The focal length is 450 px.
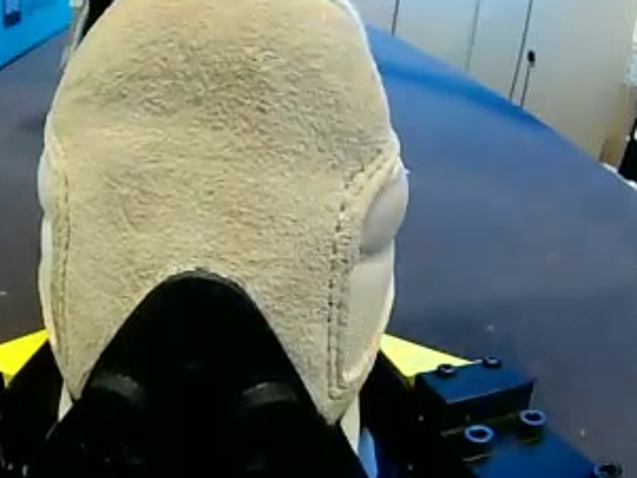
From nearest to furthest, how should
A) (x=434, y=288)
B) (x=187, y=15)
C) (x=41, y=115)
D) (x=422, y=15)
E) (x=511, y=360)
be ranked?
(x=187, y=15), (x=511, y=360), (x=434, y=288), (x=41, y=115), (x=422, y=15)

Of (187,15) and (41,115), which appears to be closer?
(187,15)

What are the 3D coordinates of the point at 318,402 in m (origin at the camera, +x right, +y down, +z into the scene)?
(0.001, 0.029, 0.075)

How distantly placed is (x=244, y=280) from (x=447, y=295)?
15.3 cm

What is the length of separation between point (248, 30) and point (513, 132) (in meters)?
0.439

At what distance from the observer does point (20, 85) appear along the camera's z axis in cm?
33.4

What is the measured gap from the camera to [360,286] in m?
0.077

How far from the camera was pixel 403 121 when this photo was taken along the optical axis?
396 millimetres

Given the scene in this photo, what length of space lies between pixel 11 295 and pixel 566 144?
1.682ft

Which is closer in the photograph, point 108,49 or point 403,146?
point 108,49

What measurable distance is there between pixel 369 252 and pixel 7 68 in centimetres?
48.3

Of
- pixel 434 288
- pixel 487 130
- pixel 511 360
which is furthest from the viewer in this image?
pixel 487 130

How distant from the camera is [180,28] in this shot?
0.192ft

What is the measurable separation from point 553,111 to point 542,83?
0.183 m

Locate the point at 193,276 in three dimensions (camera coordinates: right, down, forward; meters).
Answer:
(-0.018, 0.006, 0.064)

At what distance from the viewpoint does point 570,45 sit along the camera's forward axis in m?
2.091

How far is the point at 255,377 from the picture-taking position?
66 mm

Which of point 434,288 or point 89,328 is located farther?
point 434,288

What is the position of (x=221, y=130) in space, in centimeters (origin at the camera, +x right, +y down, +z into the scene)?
(-1.4, -1.6, 6.3)

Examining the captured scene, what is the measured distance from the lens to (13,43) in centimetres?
38.8

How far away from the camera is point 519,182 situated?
326mm

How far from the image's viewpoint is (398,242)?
229 millimetres
